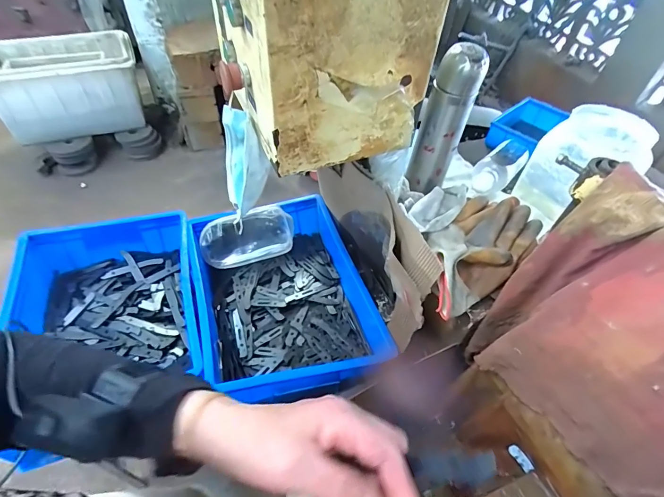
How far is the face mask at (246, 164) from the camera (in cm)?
55.1
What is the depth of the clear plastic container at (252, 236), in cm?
80.8
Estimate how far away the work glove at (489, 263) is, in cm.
53.0
